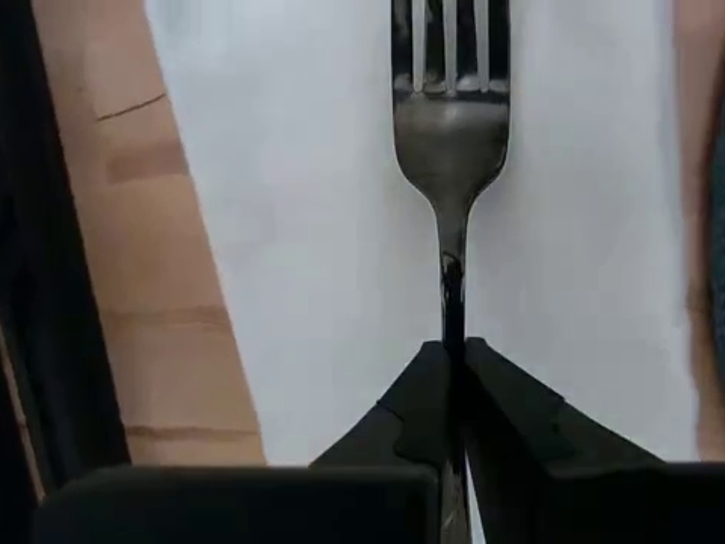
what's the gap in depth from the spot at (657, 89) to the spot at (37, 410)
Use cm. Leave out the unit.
7.0
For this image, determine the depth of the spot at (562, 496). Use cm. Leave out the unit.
4.8
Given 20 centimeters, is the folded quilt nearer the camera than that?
Not in frame
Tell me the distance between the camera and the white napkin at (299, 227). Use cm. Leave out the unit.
15.0
